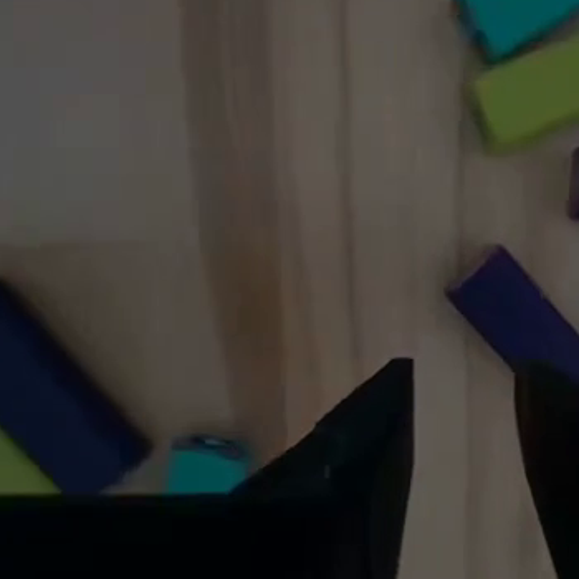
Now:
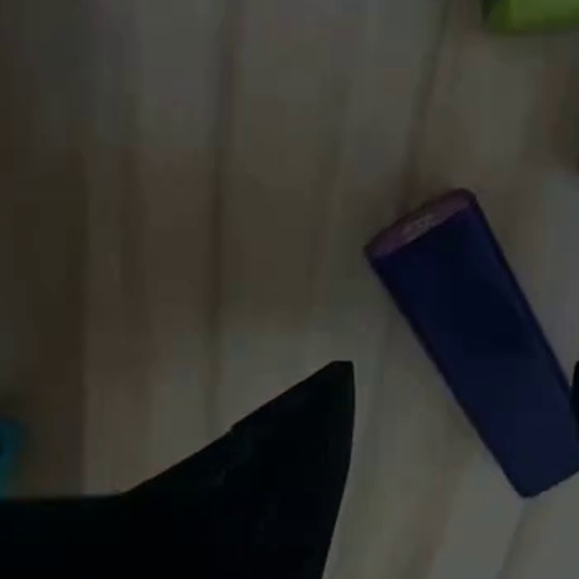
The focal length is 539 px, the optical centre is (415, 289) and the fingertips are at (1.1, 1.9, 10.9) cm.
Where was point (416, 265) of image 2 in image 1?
[475, 290]
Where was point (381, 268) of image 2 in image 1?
[454, 295]
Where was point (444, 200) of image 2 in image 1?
[483, 249]
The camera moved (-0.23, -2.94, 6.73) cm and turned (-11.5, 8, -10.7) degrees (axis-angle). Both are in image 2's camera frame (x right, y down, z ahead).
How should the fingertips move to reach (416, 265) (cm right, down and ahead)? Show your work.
Same point in image 1: (475, 290)
Lens distortion: small
Without the rotation = (475, 290) rotated by (11.5, -8, 10.7) degrees = (409, 185)
Shift in y = 185 - 265 = -80 px
Pixels from centre = 185 - 289 = -104 px
Depth = (focal length × move down - pixels from centre × move ahead) / shift = (539 × (-2.94) - (-104) × 6.73) / (-80) = (-1584.66 - (-699.92)) / (-80) = -884.74 / (-80) = 11.1 cm
Right of the camera = (x - centre x) × depth / focal length = (416 - 415) × 11.1 / 539 = 0.0 cm
Down from the camera = (y - centre y) × depth / focal length = (265 - 289) × 11.1 / 539 = -0.5 cm
Offset = (right, down, depth) - fingertips = (0.0, -0.5, 11.1) - (1.1, 1.9, 10.9) = (-1.1, -2.4, 0.2) cm
Between the fingers? no
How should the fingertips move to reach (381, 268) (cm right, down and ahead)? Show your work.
Same point in image 1: (454, 295)
Lens distortion: small
Without the rotation = (454, 295) rotated by (11.5, -8, 10.7) degrees = (387, 186)
Shift in y = 186 - 268 = -82 px
Pixels from centre = 186 - 289 = -103 px
Depth = (focal length × move down - pixels from centre × move ahead) / shift = (539 × (-2.94) - (-103) × 6.73) / (-82) = (-1584.66 - (-693.19)) / (-82) = -891.47 / (-82) = 10.9 cm
Right of the camera = (x - centre x) × depth / focal length = (381 - 415) × 10.9 / 539 = -0.7 cm
Down from the camera = (y - centre y) × depth / focal length = (268 - 289) × 10.9 / 539 = -0.4 cm
Offset = (right, down, depth) - fingertips = (-0.7, -0.4, 10.9) - (1.1, 1.9, 10.9) = (-1.8, -2.3, 0.0) cm
Between the fingers? no
